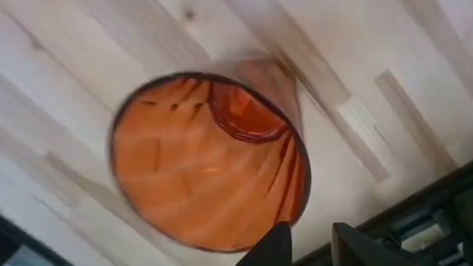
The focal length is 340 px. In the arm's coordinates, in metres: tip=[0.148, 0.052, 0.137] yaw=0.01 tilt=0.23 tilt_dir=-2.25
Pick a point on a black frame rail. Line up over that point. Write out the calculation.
Black frame rail: pixel (424, 203)
Where the gripper would land: (335, 97)
Gap right in the image ~ 0.070 m
Gap up in the image ~ -0.069 m
Image right, in the arm's axes = (cos(yaw), sin(yaw)) = (cos(0.01), sin(0.01)) = (1.000, 0.010)
Image up, in the arm's axes = (-sin(yaw), cos(yaw)) = (-0.010, 1.000)
Move = gap right * image right + gap up * image up = 0.070 * (1.000, 0.010) + (-0.069) * (-0.010, 1.000) = (0.071, -0.068) m
Target = tip + move = (0.148, 0.052) + (0.071, -0.068) = (0.219, -0.016) m
Length of the move = sqrt(0.071**2 + (-0.068)**2) = 0.098 m
Lined up to begin with (within 0.02 m)? 0.098 >= 0.02, so no
